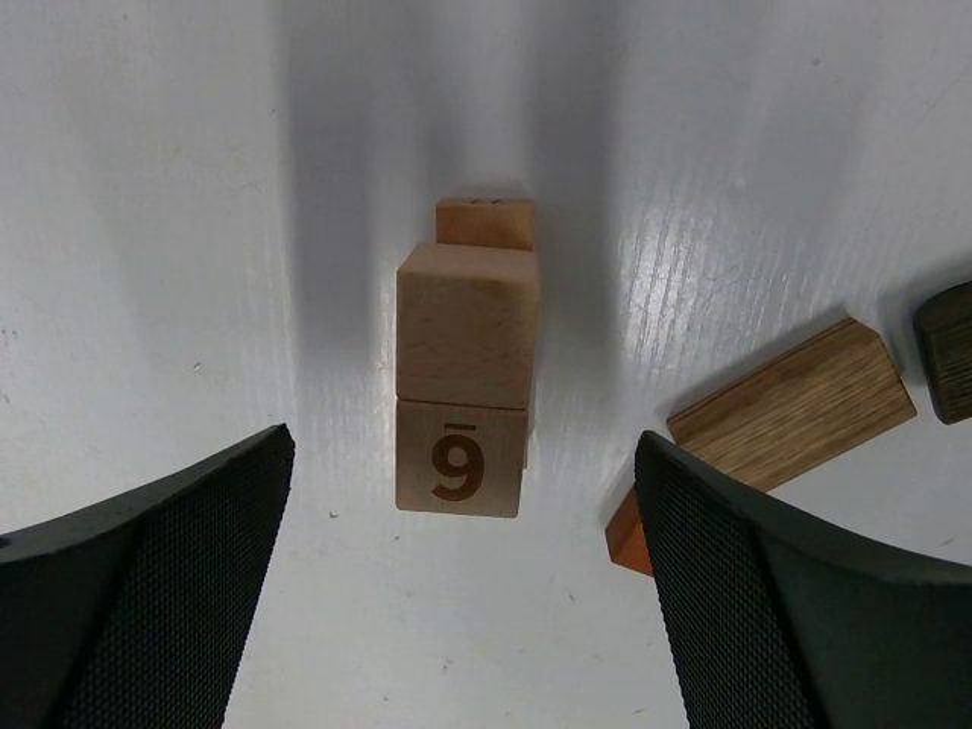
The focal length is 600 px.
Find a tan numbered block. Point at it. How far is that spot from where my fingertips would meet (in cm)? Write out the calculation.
Where the fingertips would meet: pixel (460, 439), depth ≈ 14.9 cm
Tan numbered block: pixel (457, 454), depth ≈ 13.7 cm
Ahead = object depth − fingertip depth = 13.7 − 14.9 = -1.2 cm
Right of the fingertips ≈ 0.0 cm
Down from the fingertips ≈ 0.2 cm
Total distance = √(ahead² + right² + down²) = √((-1.2)² + 0.0² + 0.2²) = 1.2 cm
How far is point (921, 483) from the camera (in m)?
0.18
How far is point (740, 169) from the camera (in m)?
0.15
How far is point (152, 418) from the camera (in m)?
0.19
